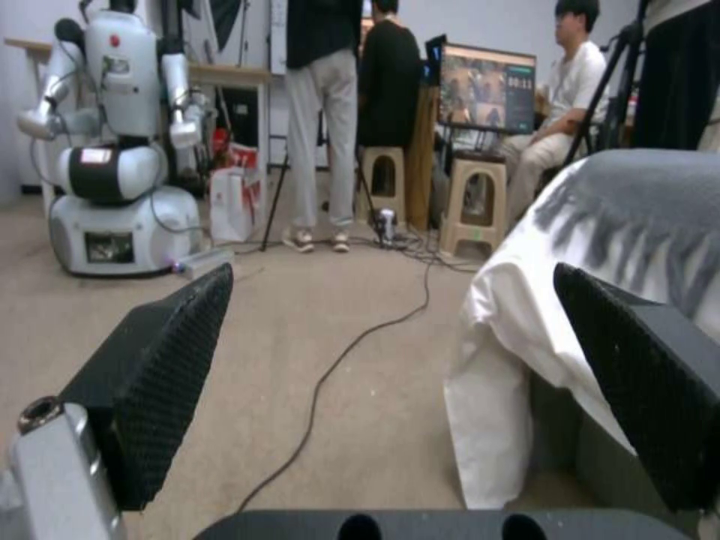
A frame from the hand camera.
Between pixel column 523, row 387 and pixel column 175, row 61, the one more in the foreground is pixel column 523, row 387.
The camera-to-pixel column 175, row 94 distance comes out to 1.40 m.
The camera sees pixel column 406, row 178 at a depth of 2.49 m.
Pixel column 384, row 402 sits 1.01 m from the camera.
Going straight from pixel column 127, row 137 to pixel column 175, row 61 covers 0.30 m.
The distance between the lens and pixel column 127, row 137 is 1.43 m.
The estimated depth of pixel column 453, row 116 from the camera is 1.91 m.
